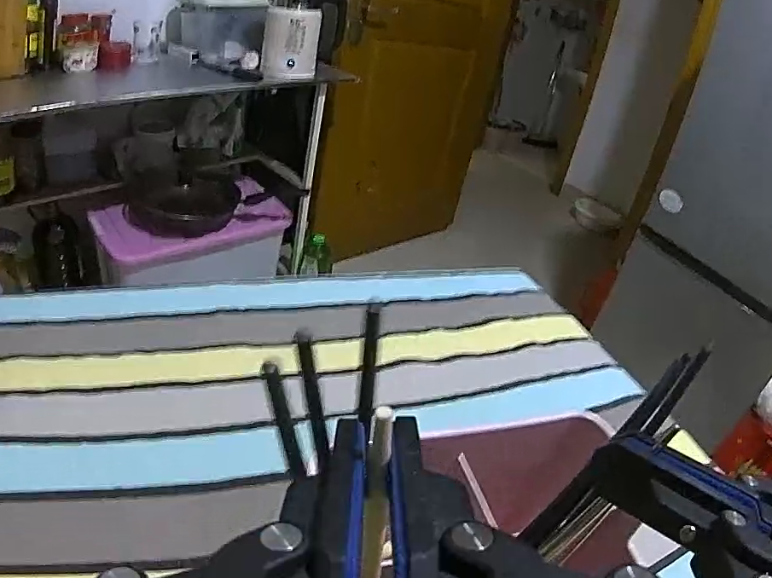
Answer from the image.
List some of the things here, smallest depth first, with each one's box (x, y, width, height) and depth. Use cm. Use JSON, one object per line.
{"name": "dark glass bottle", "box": [32, 205, 50, 85], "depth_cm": 127.8}
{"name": "black frying pan", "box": [125, 174, 144, 64], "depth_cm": 130.3}

